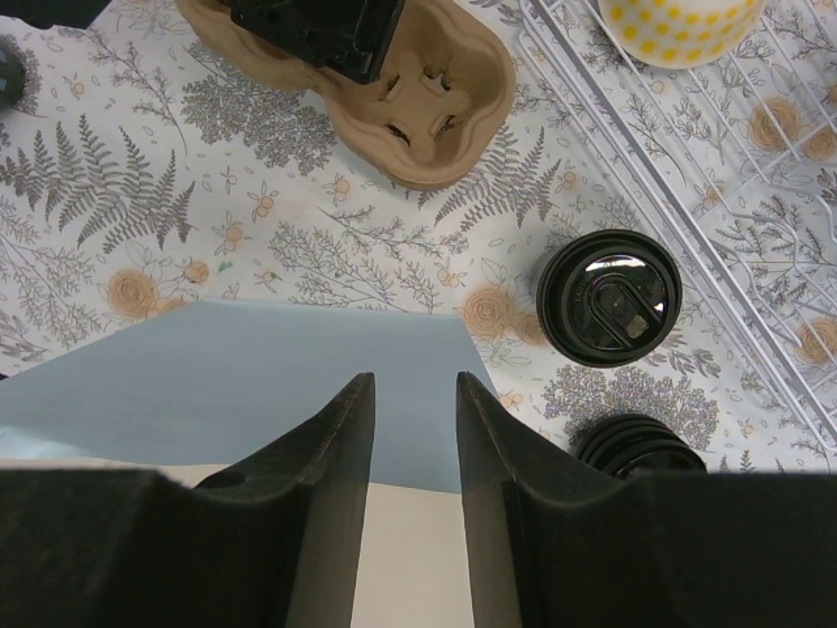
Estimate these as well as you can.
the dish rack located at 748,223 horizontal side vs hand: right
sideways offset of the yellow dotted cup located at 670,33 from fingertips (cm; use signs: + is right): 17
